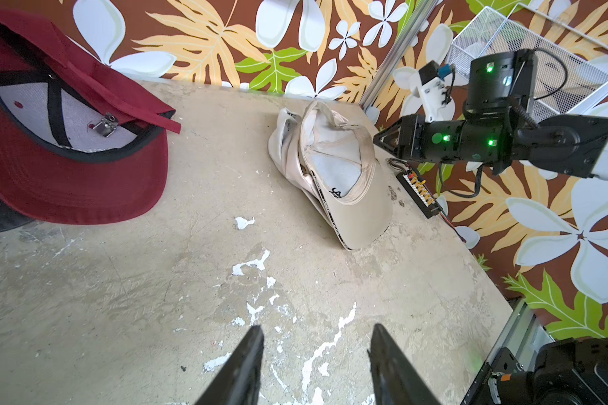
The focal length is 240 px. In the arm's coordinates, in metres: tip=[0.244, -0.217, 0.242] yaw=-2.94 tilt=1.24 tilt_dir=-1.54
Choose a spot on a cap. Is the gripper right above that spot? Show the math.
Cap: pixel (343, 171)
Going straight down, the gripper lands at: (224, 395)
Offset right in the image ≈ 0.144 m
Offset up in the image ≈ 0.357 m
Image right, in the arm's axes = (cos(yaw), sin(yaw)) = (cos(-2.94), sin(-2.94)) = (-0.980, -0.200)
Image up, in the arm's axes = (-sin(yaw), cos(yaw)) = (0.200, -0.980)
Move = offset right × image right + offset up × image up = 0.144 × (-0.980, -0.200) + 0.357 × (0.200, -0.980) = (-0.070, -0.379) m
Goal = tip + move = (0.244, -0.217) + (-0.070, -0.379) = (0.174, -0.596) m
Length of the move = √((-0.070)² + (-0.379)²) = 0.385 m
Lined up (within 0.02 m)? 0.385 ≥ 0.02, so no
